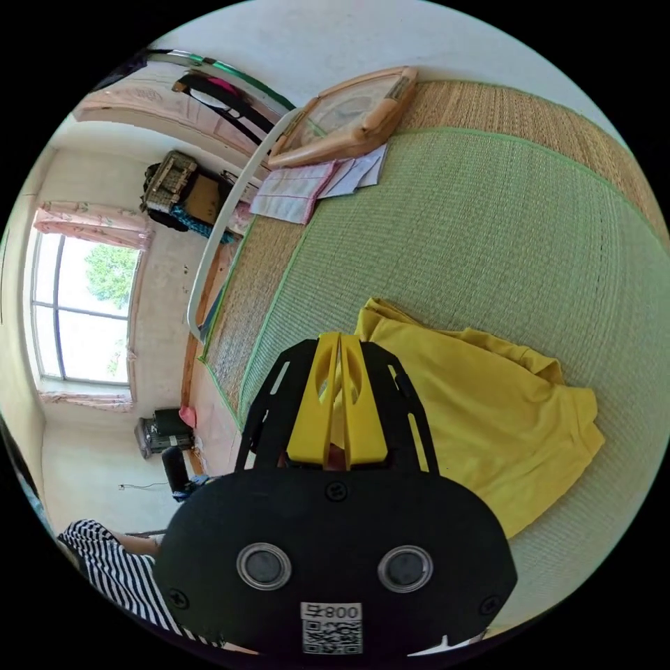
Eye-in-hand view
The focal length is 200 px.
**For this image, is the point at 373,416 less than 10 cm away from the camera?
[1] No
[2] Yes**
2

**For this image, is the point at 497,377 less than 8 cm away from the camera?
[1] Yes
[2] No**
2

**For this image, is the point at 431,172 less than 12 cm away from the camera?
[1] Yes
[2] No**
2

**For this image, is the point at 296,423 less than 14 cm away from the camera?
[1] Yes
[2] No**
1

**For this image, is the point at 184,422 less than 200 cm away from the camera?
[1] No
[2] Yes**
1

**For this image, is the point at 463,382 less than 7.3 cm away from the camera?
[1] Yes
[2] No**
2

